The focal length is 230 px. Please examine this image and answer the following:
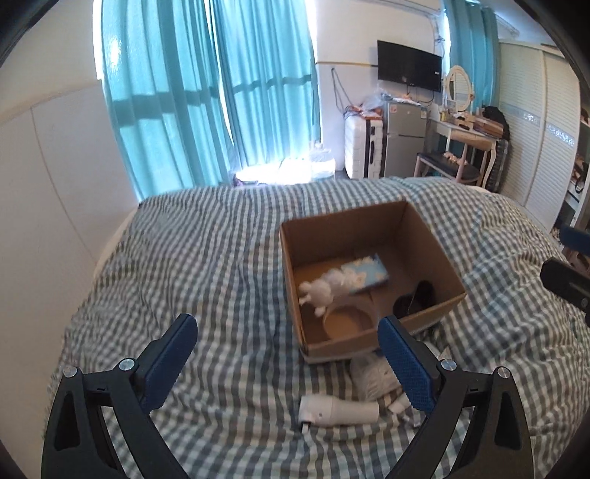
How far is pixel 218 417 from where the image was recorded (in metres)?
0.20

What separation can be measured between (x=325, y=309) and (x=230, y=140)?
221.9cm

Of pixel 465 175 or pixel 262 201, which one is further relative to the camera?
pixel 465 175

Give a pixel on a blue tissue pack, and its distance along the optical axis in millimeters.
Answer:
(366, 271), 357 millimeters

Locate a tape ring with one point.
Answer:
[347, 319]

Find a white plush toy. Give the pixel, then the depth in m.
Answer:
(325, 287), 0.323 m

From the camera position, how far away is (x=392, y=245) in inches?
16.34

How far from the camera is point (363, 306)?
0.33m

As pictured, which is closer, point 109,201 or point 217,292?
point 217,292

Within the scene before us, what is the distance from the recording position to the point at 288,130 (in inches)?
86.42

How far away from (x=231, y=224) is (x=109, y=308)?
13.43 inches

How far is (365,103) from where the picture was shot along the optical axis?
1.84 m

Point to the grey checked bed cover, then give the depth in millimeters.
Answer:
(221, 258), 423 millimeters

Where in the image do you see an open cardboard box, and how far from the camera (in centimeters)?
[370,221], 36.6 centimeters

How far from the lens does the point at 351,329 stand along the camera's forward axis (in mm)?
316

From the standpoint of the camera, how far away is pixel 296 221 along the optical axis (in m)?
0.34

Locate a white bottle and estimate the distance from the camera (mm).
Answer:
[340, 410], 210 mm

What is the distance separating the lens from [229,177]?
6.367ft

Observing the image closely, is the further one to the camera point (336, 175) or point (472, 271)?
point (336, 175)

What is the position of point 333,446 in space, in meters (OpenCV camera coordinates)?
(0.045, 0.221, 0.168)

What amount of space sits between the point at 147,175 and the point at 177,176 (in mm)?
209

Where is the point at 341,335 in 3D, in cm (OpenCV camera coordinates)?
(7.0, 14.0, 31.1)

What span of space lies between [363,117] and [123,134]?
1701mm
